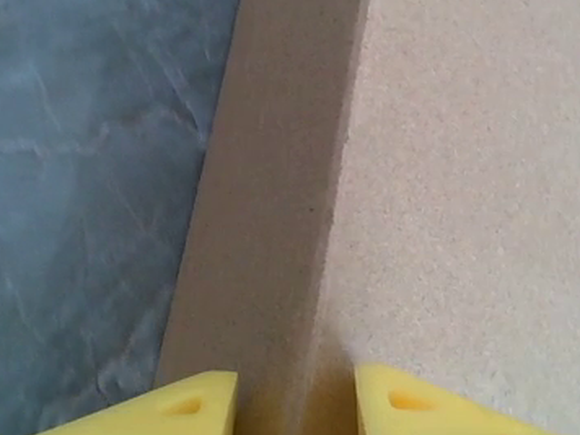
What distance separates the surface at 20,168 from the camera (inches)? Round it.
~4in.
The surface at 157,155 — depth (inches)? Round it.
~5in.
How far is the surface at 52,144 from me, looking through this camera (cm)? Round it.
~12cm.
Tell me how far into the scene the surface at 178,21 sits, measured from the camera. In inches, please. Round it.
~5in.
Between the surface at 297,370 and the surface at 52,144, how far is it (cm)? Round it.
~6cm.
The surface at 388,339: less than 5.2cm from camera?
No.
